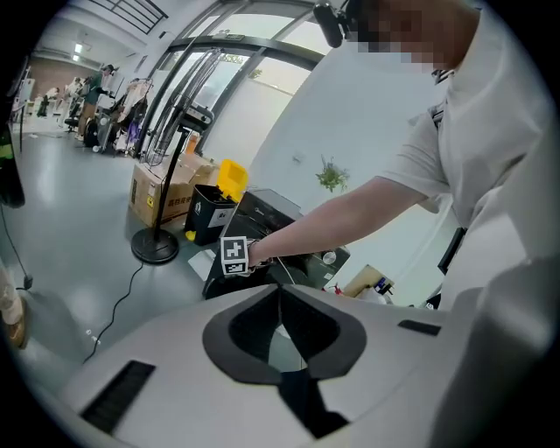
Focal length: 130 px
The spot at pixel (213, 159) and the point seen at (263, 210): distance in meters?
1.521

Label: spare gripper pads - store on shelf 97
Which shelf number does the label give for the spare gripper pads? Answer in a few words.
Shelf 97

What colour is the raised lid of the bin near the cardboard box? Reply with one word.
Yellow

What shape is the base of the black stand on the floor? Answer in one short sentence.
The base of the stand is round and flat.

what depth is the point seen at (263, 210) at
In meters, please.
0.571

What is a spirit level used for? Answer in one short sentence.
A spirit level is used to check whether a surface is perfectly horizontal or vertical.

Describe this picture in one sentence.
A person in a white top reaches out an arm in a bright indoor space with large windows, a cardboard box and a bin, with dark gripper jaws in the foreground.

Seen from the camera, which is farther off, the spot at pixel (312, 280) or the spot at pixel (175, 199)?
spot at pixel (175, 199)

